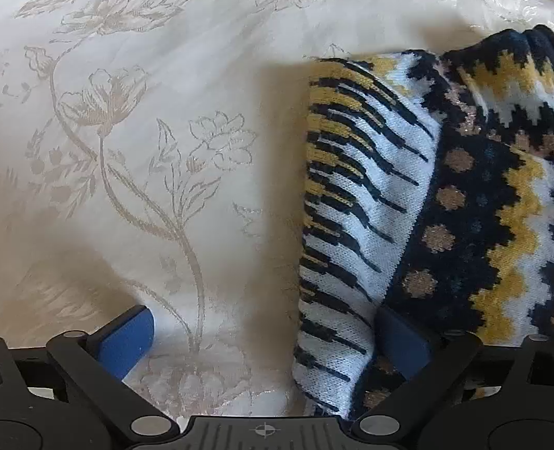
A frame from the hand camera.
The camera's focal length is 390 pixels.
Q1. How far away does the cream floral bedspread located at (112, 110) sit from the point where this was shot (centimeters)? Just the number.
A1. 17.5

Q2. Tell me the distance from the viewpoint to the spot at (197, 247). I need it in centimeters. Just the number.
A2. 14.6

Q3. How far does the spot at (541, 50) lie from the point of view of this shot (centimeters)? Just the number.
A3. 15.8

